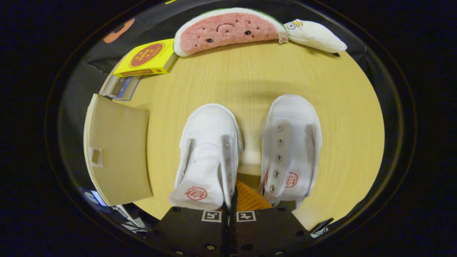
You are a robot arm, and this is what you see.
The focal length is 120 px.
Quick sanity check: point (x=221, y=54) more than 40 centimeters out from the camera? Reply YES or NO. NO
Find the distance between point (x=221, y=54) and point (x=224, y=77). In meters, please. ~0.101 meters
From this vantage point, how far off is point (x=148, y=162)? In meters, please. ~0.210 meters
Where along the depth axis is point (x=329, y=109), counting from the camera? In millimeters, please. ~154 millimeters
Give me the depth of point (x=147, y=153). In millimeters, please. ~215 millimeters
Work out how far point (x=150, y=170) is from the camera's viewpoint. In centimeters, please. ~20.5 centimeters
